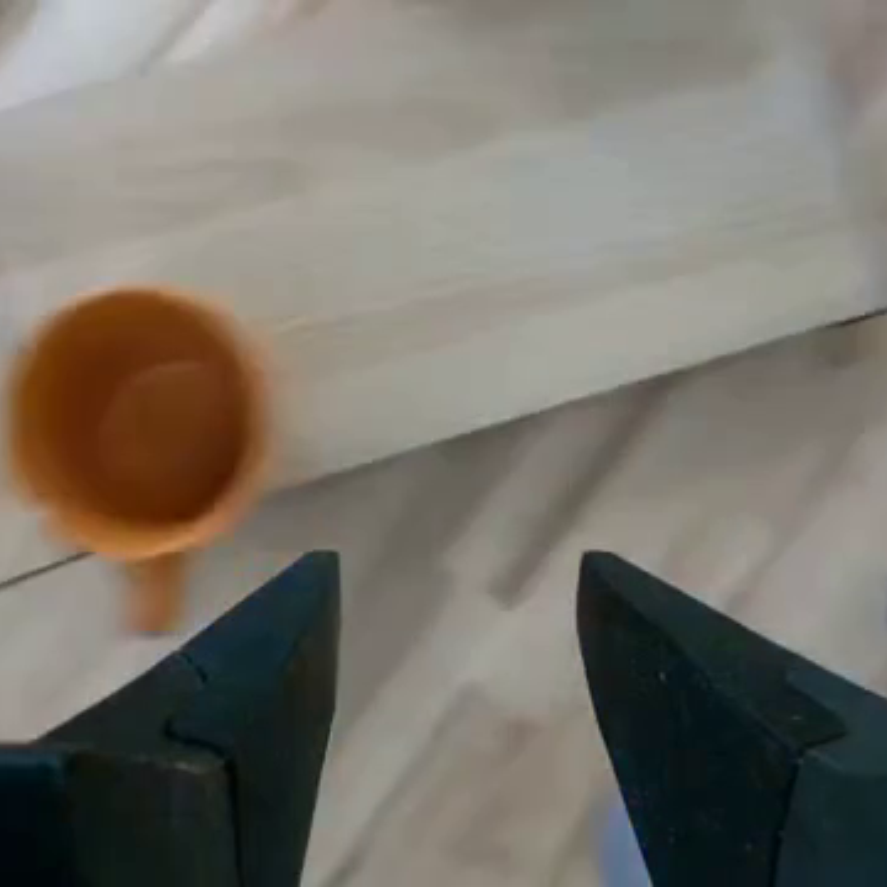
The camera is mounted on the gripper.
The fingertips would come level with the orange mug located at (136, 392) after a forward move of 9 inches.
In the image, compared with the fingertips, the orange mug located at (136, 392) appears higher.
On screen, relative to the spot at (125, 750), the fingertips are higher.
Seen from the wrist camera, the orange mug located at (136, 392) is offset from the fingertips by 5 inches left.
